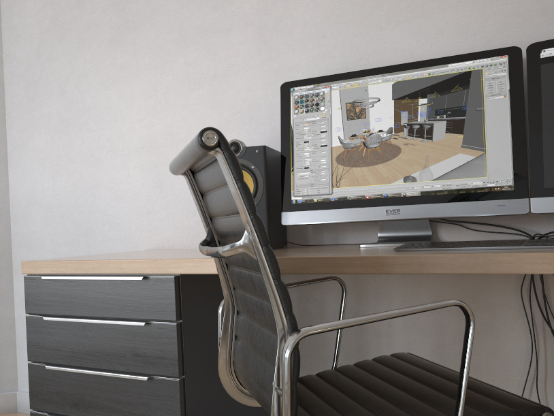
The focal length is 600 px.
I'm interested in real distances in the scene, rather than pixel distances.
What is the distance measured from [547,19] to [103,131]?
1721 millimetres

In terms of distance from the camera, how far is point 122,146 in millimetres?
2499

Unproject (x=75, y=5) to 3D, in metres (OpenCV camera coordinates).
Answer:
(-0.88, -0.88, 2.63)

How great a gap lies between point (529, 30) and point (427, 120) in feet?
1.26

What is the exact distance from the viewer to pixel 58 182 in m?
2.68

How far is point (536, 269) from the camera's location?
119 cm

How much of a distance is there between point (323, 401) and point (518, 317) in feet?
2.48

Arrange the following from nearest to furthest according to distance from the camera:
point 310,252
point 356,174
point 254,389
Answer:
1. point 254,389
2. point 310,252
3. point 356,174

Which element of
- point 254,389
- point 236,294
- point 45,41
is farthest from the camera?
point 45,41

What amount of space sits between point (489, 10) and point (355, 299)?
38.4 inches

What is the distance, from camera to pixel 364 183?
1807 mm

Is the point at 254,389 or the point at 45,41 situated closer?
the point at 254,389

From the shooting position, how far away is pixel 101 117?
2.55m

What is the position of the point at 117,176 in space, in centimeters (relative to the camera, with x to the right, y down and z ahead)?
(-67, -13, 251)

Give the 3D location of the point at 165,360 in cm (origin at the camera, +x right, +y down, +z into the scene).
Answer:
(-31, 42, 163)

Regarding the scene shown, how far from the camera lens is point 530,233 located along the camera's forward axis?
5.74 feet

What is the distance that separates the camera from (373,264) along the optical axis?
53.1 inches

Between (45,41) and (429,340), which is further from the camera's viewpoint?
(45,41)

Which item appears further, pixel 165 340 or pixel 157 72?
pixel 157 72

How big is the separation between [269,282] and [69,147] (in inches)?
76.0

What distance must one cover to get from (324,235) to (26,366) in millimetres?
1662

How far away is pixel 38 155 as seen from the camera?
2749mm

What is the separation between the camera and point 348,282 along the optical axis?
6.61 feet
